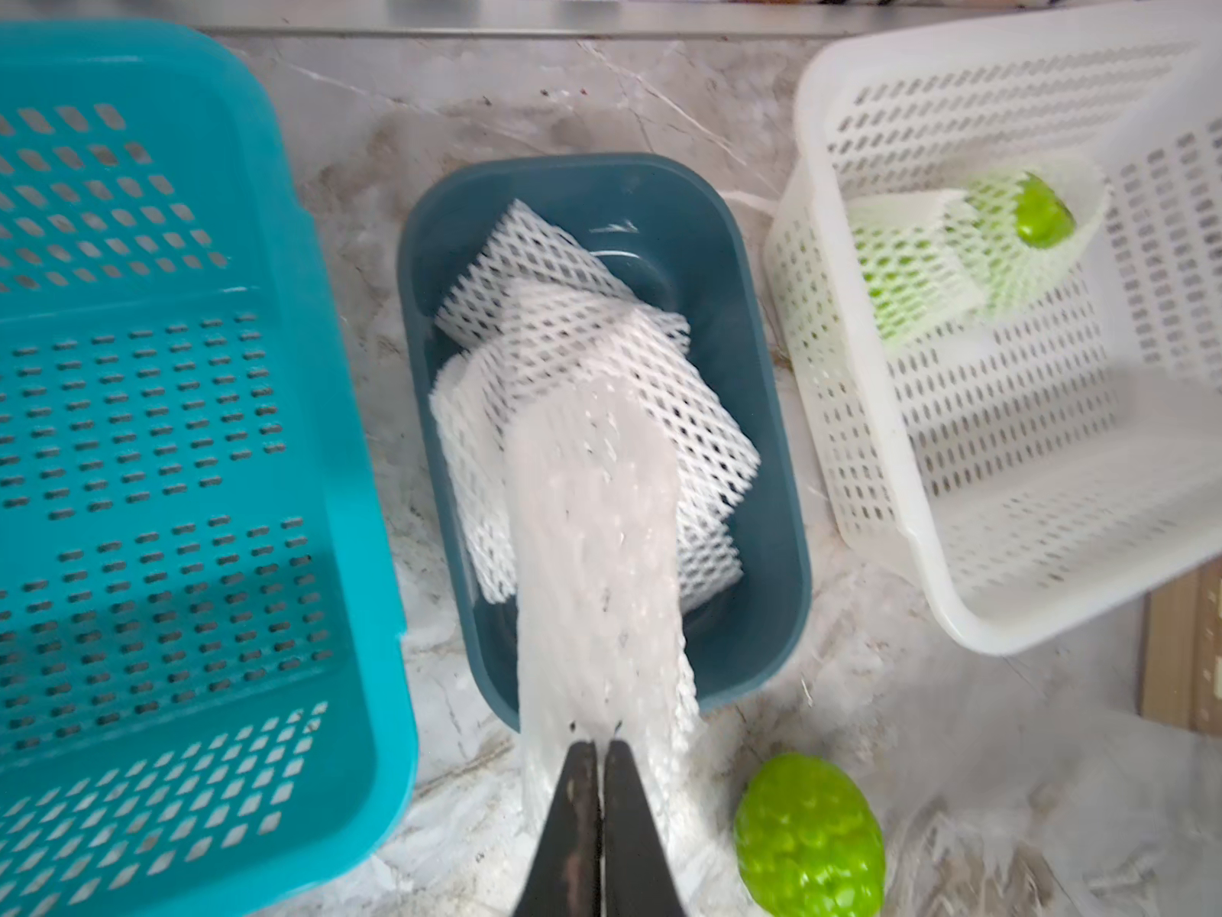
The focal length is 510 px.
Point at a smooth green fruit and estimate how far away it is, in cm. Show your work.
Position in the image: (810, 845)
Edge pixels: (735, 835), (880, 835)
Size in pixels = 880 - 735 = 145 px
Actual size ≈ 7.1 cm
Depth = focal length · actual size / size in pixels = 510 · 7.1 / 145 = 25.0 cm
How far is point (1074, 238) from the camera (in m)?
0.266
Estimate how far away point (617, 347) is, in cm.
23.1
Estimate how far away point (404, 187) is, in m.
0.281
